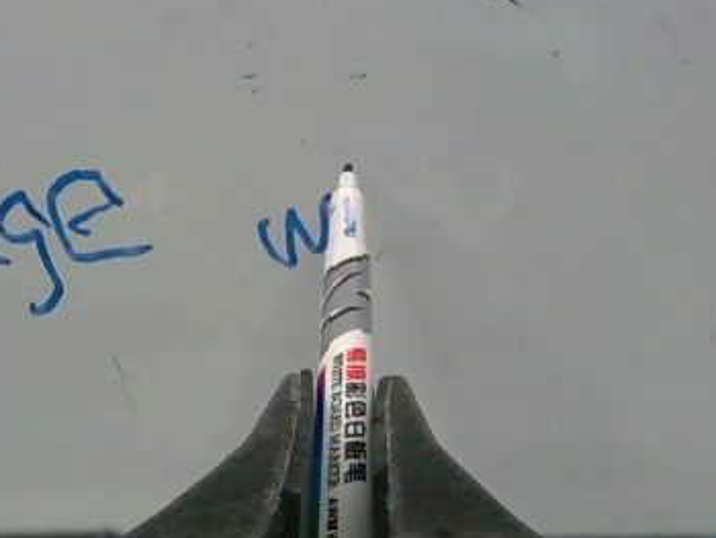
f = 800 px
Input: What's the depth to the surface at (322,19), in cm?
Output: 19.2 cm.
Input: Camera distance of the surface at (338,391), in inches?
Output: 5.2 in.
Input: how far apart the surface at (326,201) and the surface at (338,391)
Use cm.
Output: 8.8 cm.
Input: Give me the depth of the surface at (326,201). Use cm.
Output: 21.1 cm.
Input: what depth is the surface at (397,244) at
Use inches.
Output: 8.4 in.
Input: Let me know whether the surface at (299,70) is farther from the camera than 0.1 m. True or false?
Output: True.
